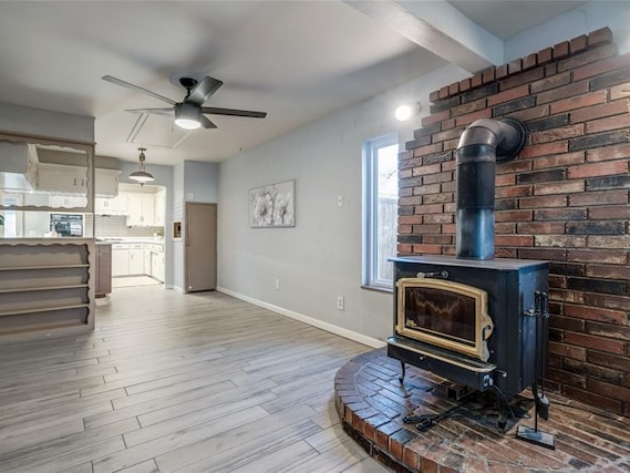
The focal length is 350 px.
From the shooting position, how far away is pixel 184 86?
3040 millimetres

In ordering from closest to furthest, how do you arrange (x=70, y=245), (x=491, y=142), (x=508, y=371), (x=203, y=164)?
(x=508, y=371), (x=491, y=142), (x=70, y=245), (x=203, y=164)

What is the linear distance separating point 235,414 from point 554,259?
6.90 feet

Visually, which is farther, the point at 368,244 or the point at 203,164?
the point at 203,164

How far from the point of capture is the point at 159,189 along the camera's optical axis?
8.29 m

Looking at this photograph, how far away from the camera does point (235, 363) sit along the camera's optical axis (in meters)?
2.91

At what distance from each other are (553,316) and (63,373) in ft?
11.4

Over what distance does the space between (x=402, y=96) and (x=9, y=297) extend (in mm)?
4502

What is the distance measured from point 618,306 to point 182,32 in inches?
119

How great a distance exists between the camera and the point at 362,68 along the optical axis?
2.78 metres

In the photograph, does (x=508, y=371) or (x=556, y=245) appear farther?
(x=556, y=245)

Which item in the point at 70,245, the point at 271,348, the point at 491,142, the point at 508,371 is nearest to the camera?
the point at 508,371

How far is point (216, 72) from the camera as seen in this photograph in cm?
285

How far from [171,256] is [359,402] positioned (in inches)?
228

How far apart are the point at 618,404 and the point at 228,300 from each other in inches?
192

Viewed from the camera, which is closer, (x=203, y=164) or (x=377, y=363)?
(x=377, y=363)

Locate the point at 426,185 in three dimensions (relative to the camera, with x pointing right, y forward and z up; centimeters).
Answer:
(86, 270, 39)

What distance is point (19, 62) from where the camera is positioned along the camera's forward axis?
268cm

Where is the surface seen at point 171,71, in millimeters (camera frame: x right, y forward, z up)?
(-1181, 2798, 1350)

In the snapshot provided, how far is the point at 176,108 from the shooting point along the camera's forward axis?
288cm

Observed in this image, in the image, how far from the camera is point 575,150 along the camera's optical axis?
1978mm

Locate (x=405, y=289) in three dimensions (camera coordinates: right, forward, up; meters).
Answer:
(0.52, 2.01, -0.31)

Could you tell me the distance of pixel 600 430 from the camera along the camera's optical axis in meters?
1.64
